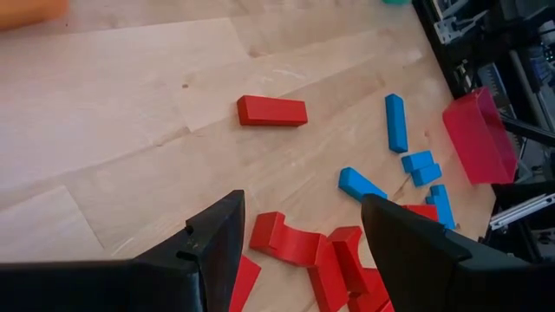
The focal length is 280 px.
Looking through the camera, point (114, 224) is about 18.6 cm away.
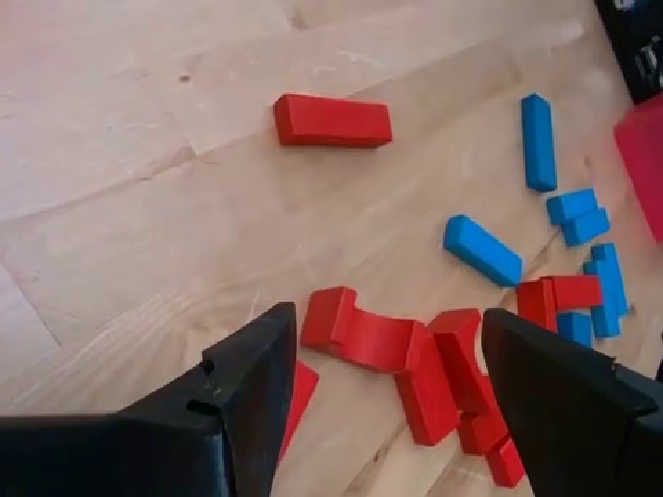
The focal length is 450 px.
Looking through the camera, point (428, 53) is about 35.3 cm away.
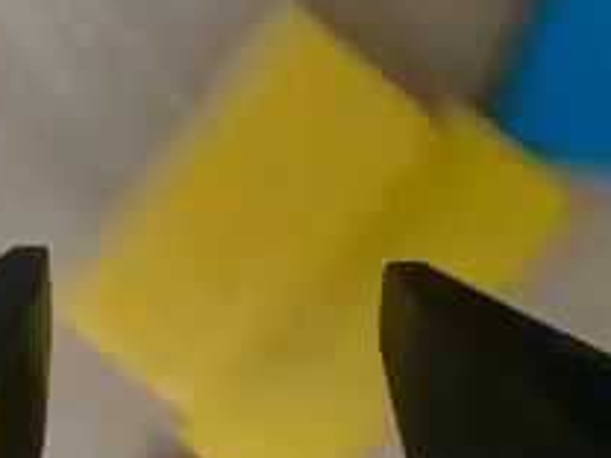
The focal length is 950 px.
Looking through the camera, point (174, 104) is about 16.9 cm away.
